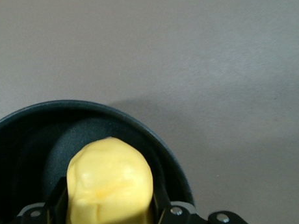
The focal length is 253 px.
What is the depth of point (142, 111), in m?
0.25
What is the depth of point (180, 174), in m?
0.16
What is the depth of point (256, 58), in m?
0.25
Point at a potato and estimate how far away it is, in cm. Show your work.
Position in the image: (108, 197)
Opposite edges: (67, 194), (152, 195)
Size in the image = sqrt((152 - 67)**2 + (195 - 194)**2) = 85 px
True size ~ 4.4 cm
Distance = focal length * true size / size in the image = 253 * 4.4 / 85 = 13.1 cm
